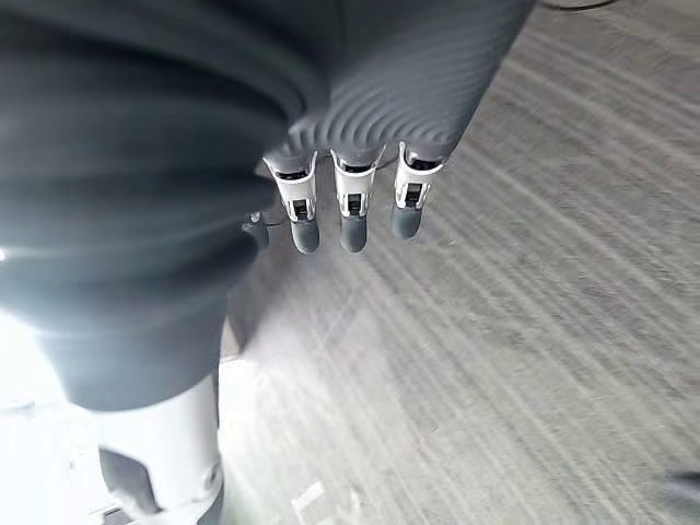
(1) How much distance separates the camera from the spot at (631, 210)? I need it in meters.
Solution: approximately 0.524 m
(2) quick q: the spot at (158, 385) under 0.04 m from the cam? (Y/N)
Solution: N
(3) Any idea how far the spot at (631, 210) is from the spot at (588, 97)? I need it in meters.
Solution: approximately 0.206 m
(4) Is the spot at (360, 245) nearer to the point the photo was taken from than the spot at (588, 97)? (Y/N)
Solution: Y
(5) Could you estimate how far the spot at (162, 433) is from the camera? I need it in meters.
Solution: approximately 0.069 m
(6) Estimate, in the real 3D scene, the distance from the spot at (360, 245) to the spot at (461, 248). I need it in meters.
Solution: approximately 0.564 m
